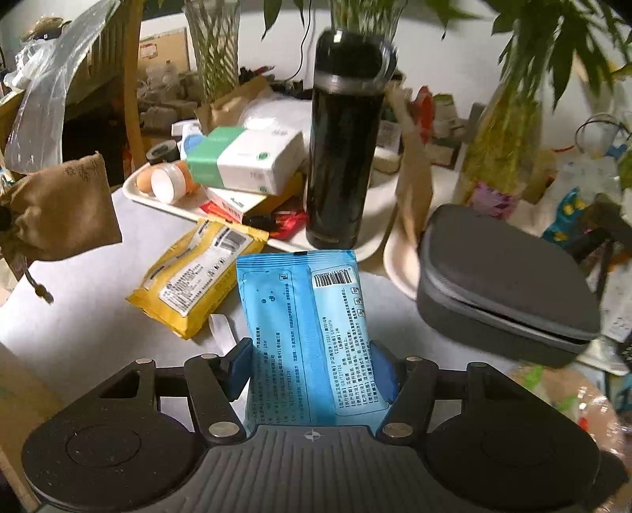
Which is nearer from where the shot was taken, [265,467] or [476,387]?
[265,467]

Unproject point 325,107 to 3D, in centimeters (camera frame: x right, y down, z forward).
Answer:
(1.1, -14.3, 22.5)

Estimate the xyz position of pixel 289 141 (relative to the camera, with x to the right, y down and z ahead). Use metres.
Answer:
(-0.028, -0.160, 0.331)

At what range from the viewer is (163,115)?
0.745 metres

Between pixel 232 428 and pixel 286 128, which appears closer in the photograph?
pixel 232 428

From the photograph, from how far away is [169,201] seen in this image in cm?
37.1

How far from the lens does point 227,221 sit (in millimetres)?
339

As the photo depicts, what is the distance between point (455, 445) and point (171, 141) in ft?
1.819

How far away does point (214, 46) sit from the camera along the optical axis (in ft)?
1.183

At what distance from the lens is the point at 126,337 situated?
0.855 feet

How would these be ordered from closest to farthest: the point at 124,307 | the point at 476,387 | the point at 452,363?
the point at 476,387
the point at 452,363
the point at 124,307

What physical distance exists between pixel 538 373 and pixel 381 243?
235 mm

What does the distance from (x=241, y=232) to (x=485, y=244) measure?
0.261 meters

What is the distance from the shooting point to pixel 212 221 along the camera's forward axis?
0.317m

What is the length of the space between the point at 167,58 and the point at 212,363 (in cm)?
137.5

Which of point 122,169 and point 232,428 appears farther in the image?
point 122,169

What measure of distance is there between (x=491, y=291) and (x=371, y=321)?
12.1 cm

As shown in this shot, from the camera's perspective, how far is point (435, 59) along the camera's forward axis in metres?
0.619

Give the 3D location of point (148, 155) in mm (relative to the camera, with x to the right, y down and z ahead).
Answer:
(-281, -204, 422)

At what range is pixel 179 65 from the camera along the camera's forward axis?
0.924 m

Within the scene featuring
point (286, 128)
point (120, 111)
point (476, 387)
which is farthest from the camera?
point (120, 111)

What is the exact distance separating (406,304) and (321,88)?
224 mm

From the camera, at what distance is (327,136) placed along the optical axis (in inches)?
9.67
